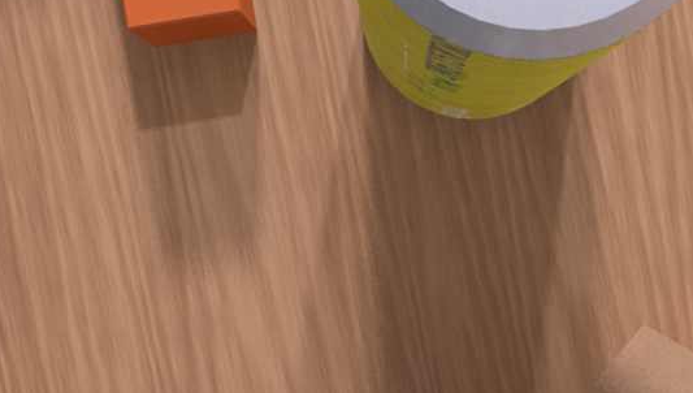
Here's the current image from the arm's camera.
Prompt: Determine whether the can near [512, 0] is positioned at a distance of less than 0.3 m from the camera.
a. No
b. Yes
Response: b

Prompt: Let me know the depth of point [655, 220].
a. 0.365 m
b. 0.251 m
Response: b

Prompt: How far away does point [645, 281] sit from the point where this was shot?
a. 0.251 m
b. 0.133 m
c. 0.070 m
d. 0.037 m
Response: a

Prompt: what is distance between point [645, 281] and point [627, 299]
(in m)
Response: 0.008 m

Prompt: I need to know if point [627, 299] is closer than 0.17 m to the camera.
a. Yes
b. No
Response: b

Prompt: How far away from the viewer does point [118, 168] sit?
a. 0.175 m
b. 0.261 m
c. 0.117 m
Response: b

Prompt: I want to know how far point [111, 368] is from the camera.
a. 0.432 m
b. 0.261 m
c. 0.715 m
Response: b

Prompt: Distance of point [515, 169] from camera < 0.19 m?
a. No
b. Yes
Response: a

